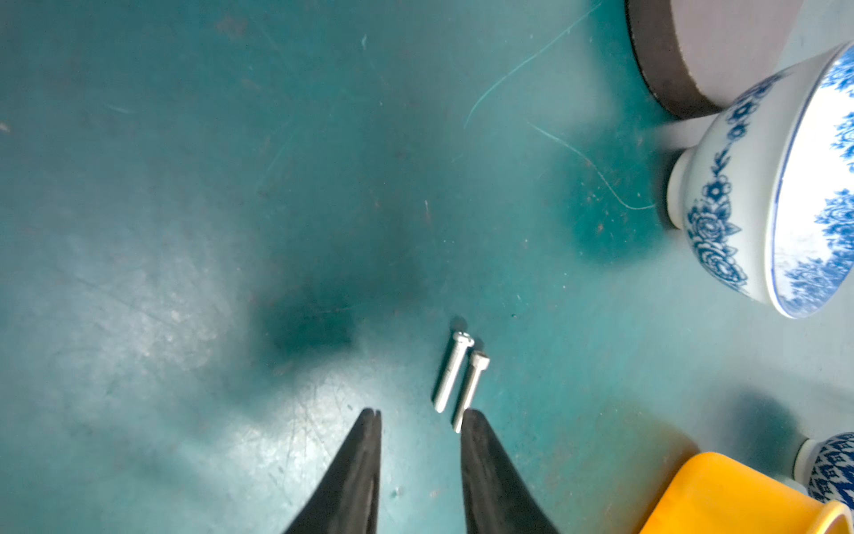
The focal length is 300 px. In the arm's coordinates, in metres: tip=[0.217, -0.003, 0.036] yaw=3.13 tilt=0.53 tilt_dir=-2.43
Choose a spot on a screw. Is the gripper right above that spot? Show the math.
Screw: pixel (464, 341)
Going straight down, the gripper lands at: (395, 383)
Gap right in the image ~ 0.030 m
Gap up in the image ~ 0.013 m
Image right, in the arm's axes = (cos(yaw), sin(yaw)) = (cos(3.13), sin(3.13)) = (-1.000, 0.012)
Image up, in the arm's axes = (-sin(yaw), cos(yaw)) = (-0.012, -1.000)
Move = gap right * image right + gap up * image up = 0.030 * (-1.000, 0.012) + 0.013 * (-0.012, -1.000) = (-0.030, -0.013) m
Target = tip + move = (0.217, -0.003) + (-0.030, -0.013) = (0.187, -0.016) m
Length of the move = sqrt((-0.030)**2 + (-0.013)**2) = 0.033 m
Lined up (within 0.02 m)? 0.033 >= 0.02, so no
